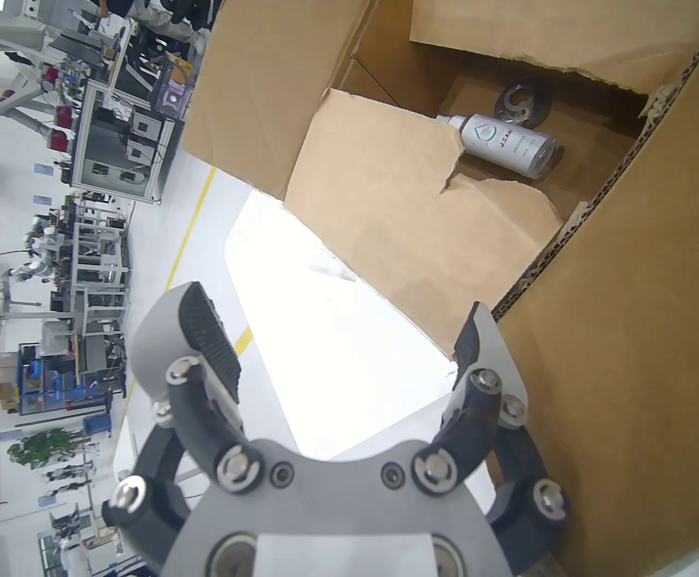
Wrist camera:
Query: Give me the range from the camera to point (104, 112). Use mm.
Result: I'd say 2719 mm.
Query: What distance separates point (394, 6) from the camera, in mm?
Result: Somewhere near 217 mm.
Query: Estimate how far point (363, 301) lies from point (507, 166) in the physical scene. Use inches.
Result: Looks like 9.7 in.
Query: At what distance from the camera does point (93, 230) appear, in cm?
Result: 434.6 cm from the camera.
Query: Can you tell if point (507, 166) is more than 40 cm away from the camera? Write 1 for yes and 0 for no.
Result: 0
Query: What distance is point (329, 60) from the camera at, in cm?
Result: Close to 22.9 cm.
